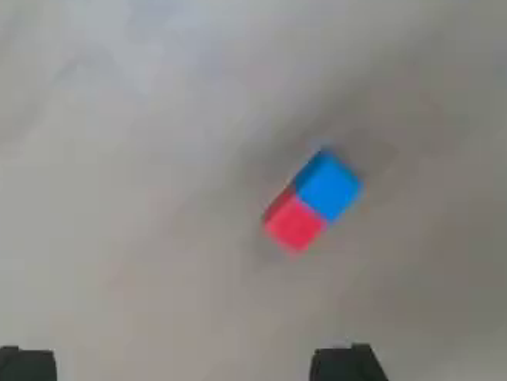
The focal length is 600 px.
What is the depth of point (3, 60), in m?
0.463
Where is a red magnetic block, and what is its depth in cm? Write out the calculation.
Position in the image: (292, 224)
Endpoints: (273, 203), (310, 240)
Apparent span = √((310 - 273)² + (240 - 203)²) = 52 px
True span ≈ 3.9 cm
Depth = focal length × true span / apparent span = 600 × 3.9 / 52 = 45.0 cm
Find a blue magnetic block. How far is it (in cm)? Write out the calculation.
Position in the image: (325, 185)
Endpoints: (306, 165), (347, 206)
Apparent span = √((347 - 306)² + (206 - 165)²) = 58 px
True span ≈ 4.4 cm
Depth = focal length × true span / apparent span = 600 × 4.4 / 58 = 45.5 cm
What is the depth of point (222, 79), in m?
0.456
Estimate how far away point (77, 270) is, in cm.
51.0
